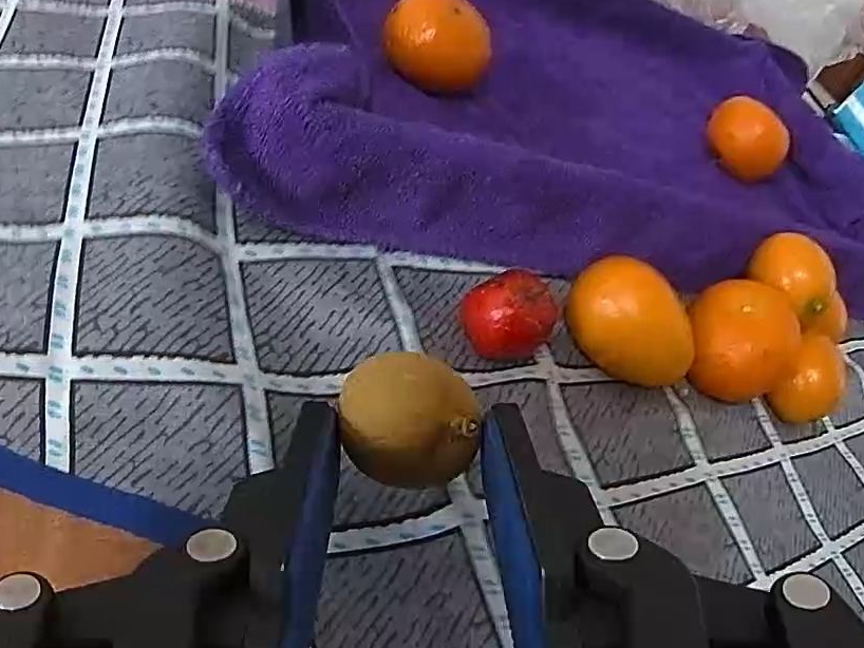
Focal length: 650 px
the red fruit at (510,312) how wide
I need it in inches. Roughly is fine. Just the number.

1

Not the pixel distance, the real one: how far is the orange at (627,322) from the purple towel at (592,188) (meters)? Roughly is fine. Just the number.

0.04

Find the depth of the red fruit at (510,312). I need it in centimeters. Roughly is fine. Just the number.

16

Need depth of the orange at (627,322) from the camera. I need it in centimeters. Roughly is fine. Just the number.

17

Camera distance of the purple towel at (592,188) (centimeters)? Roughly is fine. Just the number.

18

